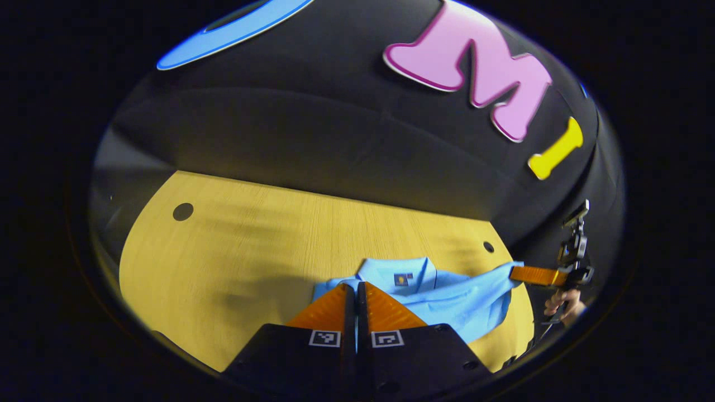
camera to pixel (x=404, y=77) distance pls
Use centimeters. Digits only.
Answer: 15.9
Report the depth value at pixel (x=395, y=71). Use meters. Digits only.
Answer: 0.149
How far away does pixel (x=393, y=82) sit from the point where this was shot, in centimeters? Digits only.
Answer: 16.9
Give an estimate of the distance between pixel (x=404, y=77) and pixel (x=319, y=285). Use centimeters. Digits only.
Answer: 35.1
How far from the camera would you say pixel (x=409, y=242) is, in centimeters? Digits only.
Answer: 38.4
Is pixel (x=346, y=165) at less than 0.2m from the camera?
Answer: no
